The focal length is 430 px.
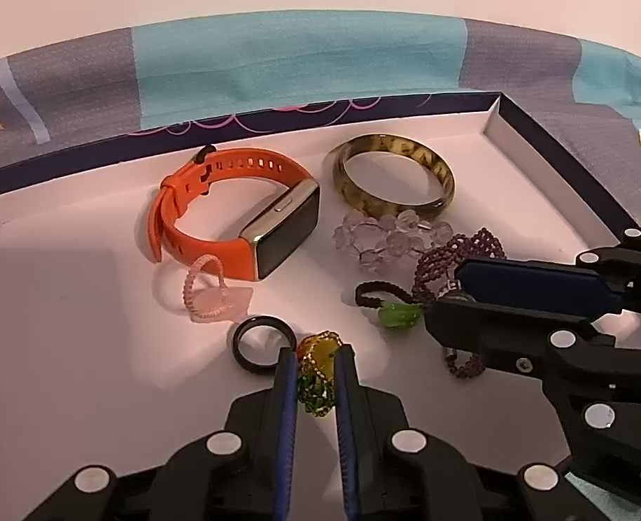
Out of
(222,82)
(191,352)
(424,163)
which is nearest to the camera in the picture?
(191,352)

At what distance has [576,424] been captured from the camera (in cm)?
7.8

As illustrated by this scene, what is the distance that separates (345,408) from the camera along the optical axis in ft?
0.305

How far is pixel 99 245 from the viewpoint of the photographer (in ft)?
0.545

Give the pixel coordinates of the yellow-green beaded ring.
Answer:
[318,364]

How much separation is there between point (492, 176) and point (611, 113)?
23.2 centimetres

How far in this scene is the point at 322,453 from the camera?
12.7 cm

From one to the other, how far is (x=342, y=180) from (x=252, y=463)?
5.79 inches

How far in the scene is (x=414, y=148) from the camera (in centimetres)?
22.7

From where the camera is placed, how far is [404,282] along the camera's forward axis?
17.1cm

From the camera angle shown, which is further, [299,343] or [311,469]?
[299,343]

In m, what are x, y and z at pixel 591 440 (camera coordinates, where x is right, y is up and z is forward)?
(0.058, -0.039, 0.073)

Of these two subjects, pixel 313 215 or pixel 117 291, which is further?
pixel 313 215

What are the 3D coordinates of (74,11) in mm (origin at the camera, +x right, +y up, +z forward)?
(-152, 154, 201)

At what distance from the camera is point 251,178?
0.669ft

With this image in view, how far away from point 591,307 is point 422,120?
5.92 inches

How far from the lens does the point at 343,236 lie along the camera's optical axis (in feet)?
0.599

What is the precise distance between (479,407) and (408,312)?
0.044m
